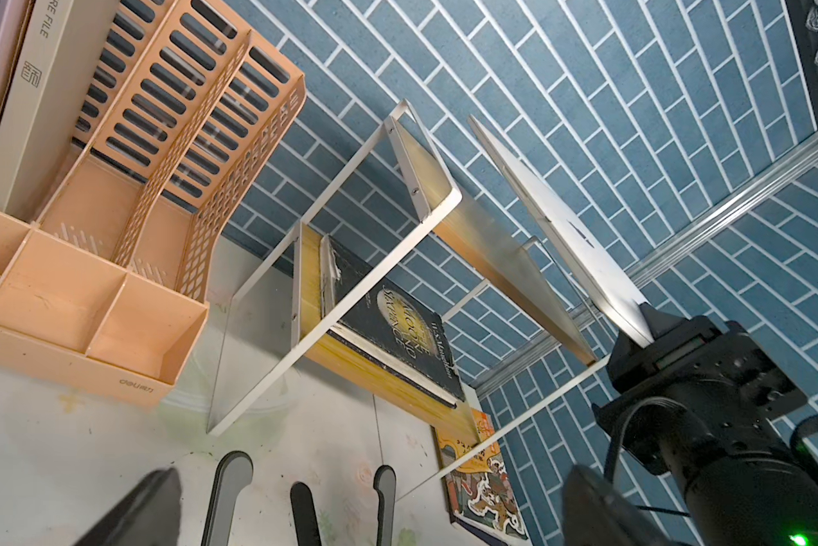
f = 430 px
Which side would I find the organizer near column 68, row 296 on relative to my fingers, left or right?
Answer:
left
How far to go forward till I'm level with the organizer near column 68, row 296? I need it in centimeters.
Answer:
26.7 cm
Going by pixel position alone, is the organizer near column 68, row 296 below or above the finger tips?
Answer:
above
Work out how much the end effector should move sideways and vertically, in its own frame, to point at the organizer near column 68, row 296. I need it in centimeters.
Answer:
27.8 cm to the left; 14.5 cm down
